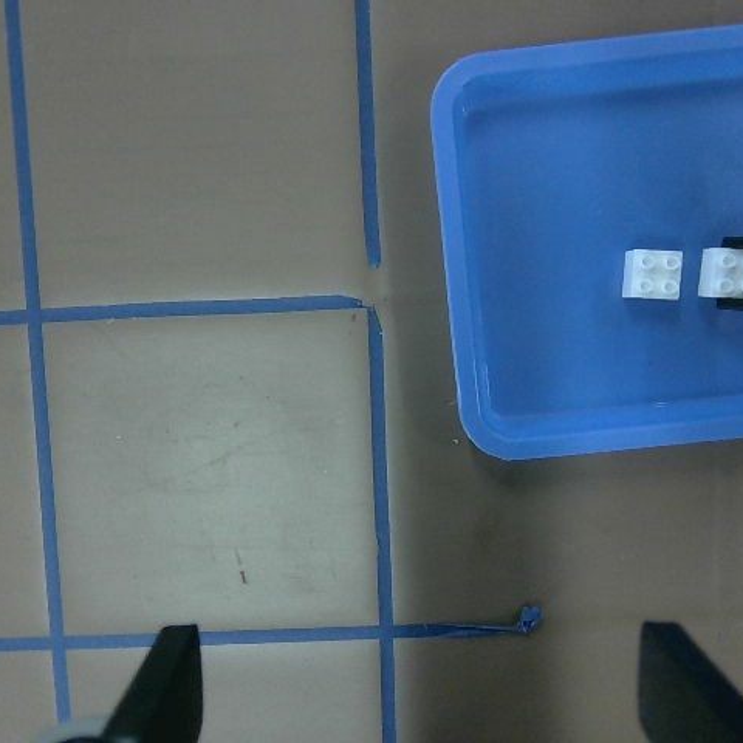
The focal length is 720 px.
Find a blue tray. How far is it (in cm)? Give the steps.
Location: (585, 154)
Edge pixels: (641, 38), (681, 442)
Span in the image = sqrt((681 - 641)**2 + (442 - 38)**2) = 406 px
Physical span ~ 26.5 cm
Depth = focal length * physical span / span in the image = 720 * 26.5 / 406 = 47.0 cm
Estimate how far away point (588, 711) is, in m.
0.525
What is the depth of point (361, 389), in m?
0.511
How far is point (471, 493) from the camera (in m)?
0.514
